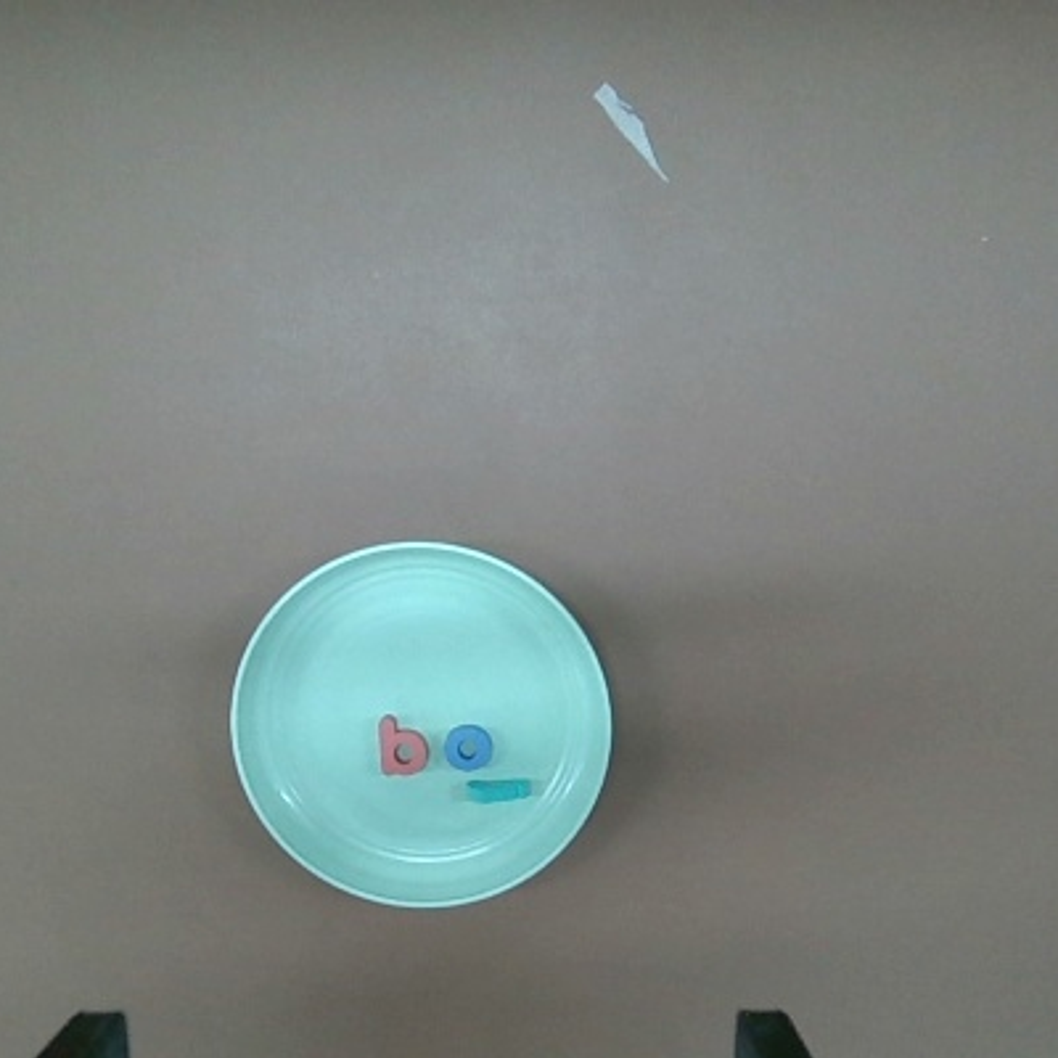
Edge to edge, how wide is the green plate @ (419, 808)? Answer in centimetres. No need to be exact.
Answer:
20
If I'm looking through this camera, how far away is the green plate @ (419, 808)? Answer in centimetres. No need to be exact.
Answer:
56
